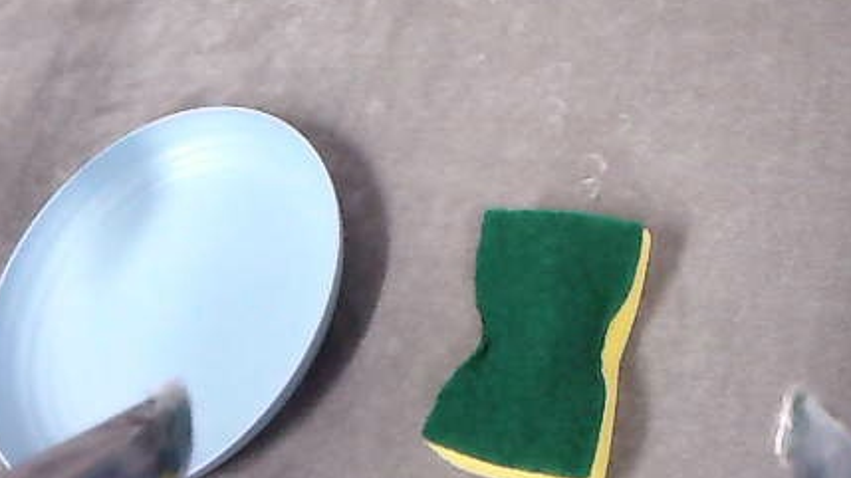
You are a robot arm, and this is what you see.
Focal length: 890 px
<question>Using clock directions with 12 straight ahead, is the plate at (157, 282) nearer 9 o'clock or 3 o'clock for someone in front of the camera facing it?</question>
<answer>3 o'clock</answer>
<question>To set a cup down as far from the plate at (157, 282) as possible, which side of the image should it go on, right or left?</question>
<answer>right</answer>
